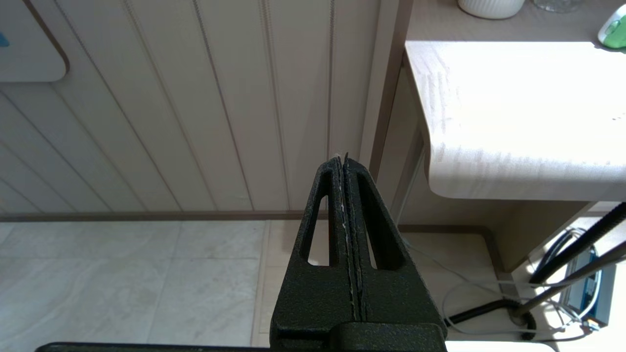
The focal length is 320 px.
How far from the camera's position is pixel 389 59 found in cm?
41.9

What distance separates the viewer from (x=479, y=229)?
40.76 inches

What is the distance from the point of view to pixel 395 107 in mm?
483

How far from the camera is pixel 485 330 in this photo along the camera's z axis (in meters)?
0.877

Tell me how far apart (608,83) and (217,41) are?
22.97 inches

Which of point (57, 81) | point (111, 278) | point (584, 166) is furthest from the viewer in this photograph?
point (111, 278)

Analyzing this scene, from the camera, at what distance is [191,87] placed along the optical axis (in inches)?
26.59

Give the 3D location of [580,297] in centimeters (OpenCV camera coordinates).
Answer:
(72.4, 31.6, 86.9)

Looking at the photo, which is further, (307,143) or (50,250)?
(50,250)

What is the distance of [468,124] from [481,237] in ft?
2.741

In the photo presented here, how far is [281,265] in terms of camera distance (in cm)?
97.5

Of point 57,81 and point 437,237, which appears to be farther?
point 437,237

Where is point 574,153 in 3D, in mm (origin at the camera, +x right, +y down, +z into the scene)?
(249, -26, 305)

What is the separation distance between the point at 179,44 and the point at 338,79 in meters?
0.313

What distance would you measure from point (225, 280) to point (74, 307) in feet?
1.464

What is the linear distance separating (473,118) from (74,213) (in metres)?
1.222

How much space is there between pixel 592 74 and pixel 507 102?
0.128m

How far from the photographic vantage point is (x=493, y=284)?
3.100 feet

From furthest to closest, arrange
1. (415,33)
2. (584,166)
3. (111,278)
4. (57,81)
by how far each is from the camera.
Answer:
(111,278)
(57,81)
(415,33)
(584,166)

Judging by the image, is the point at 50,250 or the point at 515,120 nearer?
the point at 515,120

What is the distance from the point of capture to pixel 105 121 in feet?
2.467

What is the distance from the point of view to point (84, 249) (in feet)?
3.390

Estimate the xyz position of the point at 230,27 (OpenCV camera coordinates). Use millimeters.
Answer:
(-150, -278, 577)
